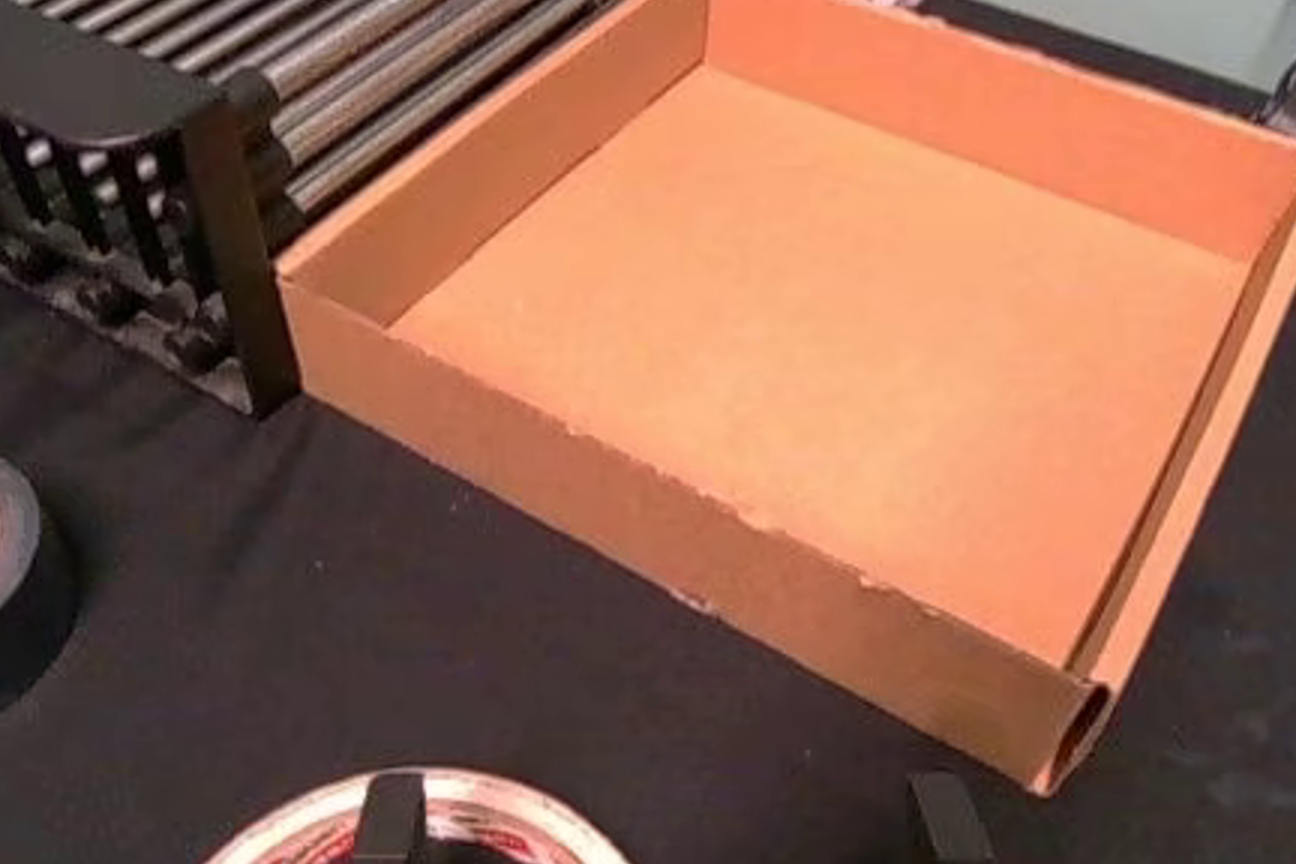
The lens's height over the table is 212 mm.
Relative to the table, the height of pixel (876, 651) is 17 mm.
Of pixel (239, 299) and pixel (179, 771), pixel (179, 771) is lower.
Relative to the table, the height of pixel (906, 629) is 29 mm.
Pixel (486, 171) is 25 mm above the table.
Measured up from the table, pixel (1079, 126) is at 23 mm.
